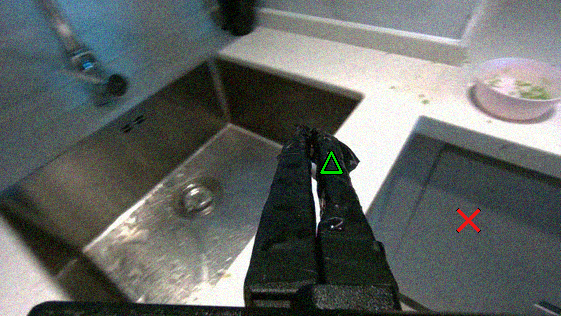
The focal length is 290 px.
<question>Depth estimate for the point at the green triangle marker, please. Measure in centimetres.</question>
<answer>11.1 centimetres</answer>
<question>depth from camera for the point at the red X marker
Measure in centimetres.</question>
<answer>57.2 centimetres</answer>
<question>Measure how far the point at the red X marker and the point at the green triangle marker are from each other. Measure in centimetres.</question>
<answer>59.7 centimetres</answer>
